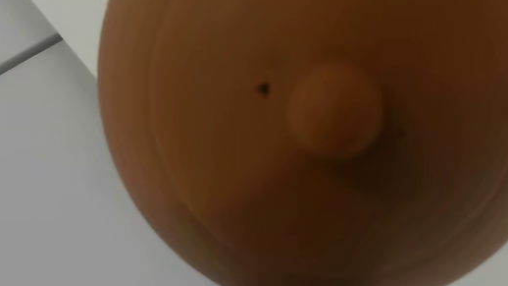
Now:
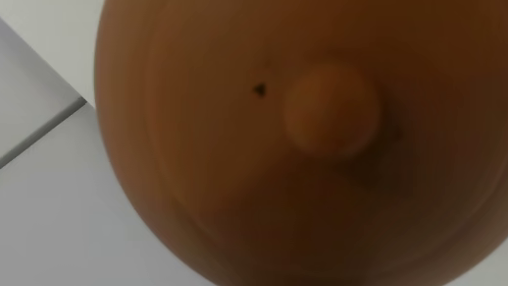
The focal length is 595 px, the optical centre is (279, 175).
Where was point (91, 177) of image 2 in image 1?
[58, 117]
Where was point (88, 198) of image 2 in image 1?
[53, 138]
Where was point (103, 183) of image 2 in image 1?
[70, 125]
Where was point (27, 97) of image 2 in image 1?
[0, 26]
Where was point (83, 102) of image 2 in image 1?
[59, 39]
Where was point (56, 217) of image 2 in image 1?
[17, 153]
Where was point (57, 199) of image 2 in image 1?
[20, 134]
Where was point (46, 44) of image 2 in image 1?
out of view
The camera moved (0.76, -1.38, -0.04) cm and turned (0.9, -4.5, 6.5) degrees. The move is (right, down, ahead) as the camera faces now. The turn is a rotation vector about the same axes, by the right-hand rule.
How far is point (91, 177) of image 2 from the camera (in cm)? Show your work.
Same point in image 1: (58, 117)
Lens distortion: small
Corrected for the turn = (58, 117) rotated by (-0.9, 4.5, -6.5) degrees = (105, 150)
Disparity in y = 150 - 177 = -27 px
Pixels from centre = 150 - 175 = -25 px
Depth = (focal length × move down - pixels from centre × move ahead) / disparity = (595 × (-1.38) - (-25) × (-0.04)) / (-27) = (-821.1 - 1) / (-27) = -822.1 / (-27) = 30.4 cm
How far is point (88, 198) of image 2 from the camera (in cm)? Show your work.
Same point in image 1: (53, 138)
Lens distortion: small
Corrected for the turn = (53, 138) rotated by (-0.9, 4.5, -6.5) degrees = (103, 171)
Disparity in y = 171 - 198 = -27 px
Pixels from centre = 171 - 175 = -4 px
Depth = (focal length × move down - pixels from centre × move ahead) / disparity = (595 × (-1.38) - (-4) × (-0.04)) / (-27) = (-821.1 - 0.16) / (-27) = -821.26 / (-27) = 30.4 cm
